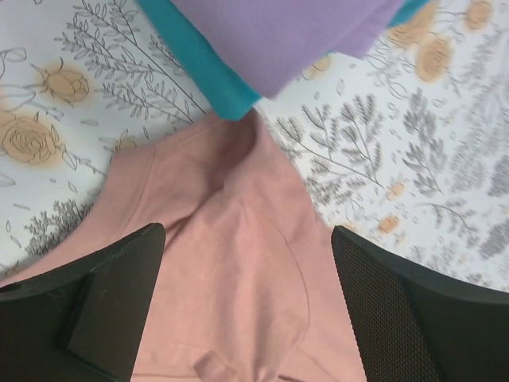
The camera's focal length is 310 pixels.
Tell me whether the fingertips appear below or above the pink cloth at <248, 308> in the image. The fingertips appear above the pink cloth at <248, 308> in the image.
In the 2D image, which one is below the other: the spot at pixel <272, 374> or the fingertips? In the 2D image, the spot at pixel <272, 374> is below the fingertips.
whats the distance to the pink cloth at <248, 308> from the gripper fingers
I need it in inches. 6 inches away.
